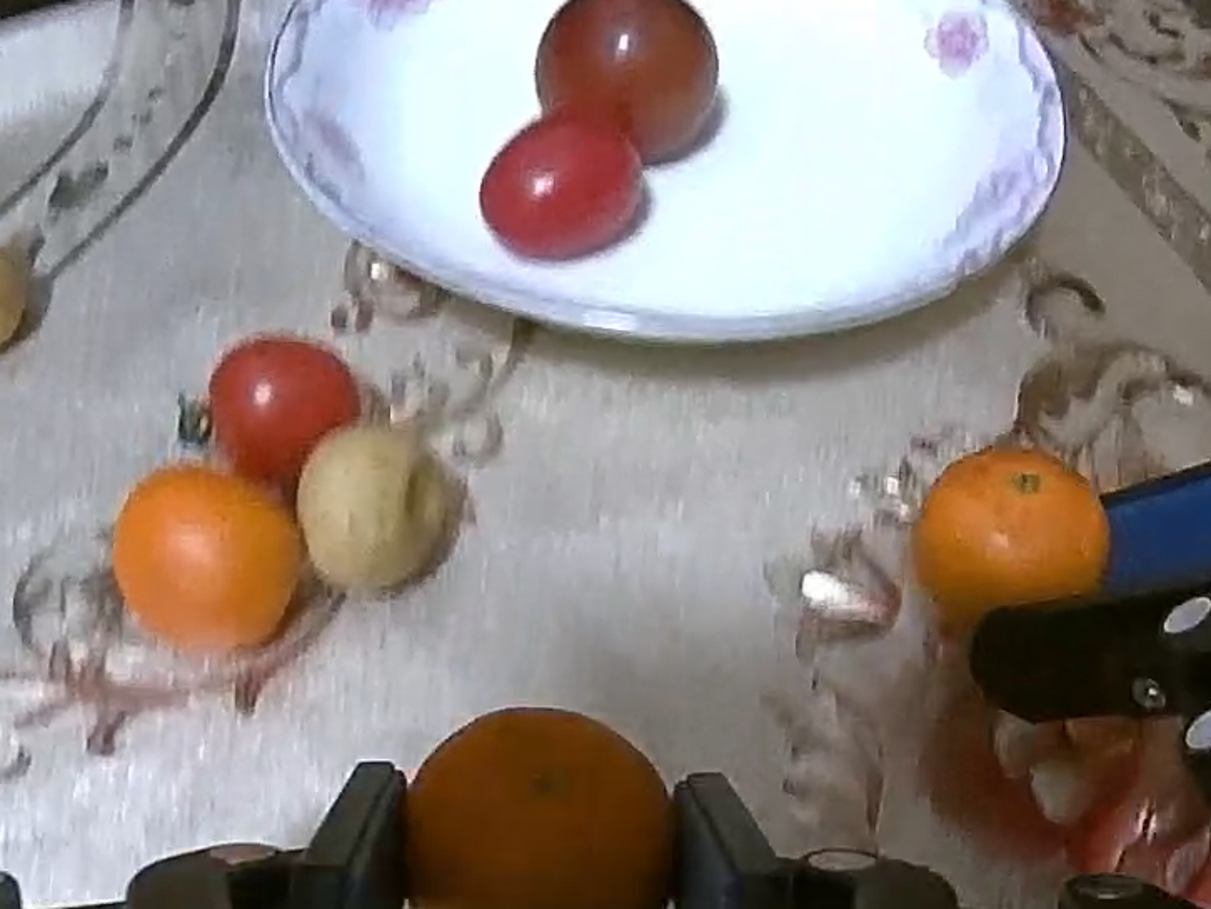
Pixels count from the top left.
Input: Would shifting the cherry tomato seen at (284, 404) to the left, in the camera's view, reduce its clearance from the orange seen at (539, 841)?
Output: no
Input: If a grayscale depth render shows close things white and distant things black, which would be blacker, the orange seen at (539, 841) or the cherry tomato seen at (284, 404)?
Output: the cherry tomato
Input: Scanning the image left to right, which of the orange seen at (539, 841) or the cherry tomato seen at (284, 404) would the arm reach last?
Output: the orange
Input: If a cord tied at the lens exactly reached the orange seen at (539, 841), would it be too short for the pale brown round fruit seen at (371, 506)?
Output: yes
